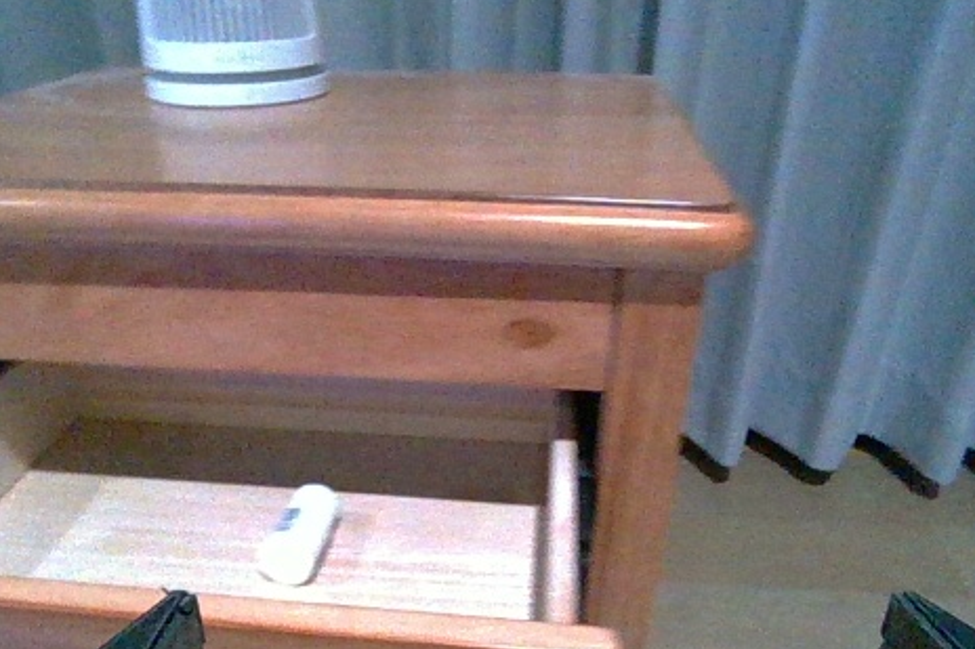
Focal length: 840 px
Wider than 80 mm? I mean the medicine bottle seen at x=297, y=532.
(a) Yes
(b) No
b
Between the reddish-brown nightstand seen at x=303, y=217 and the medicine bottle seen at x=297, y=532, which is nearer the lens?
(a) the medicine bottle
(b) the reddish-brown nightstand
b
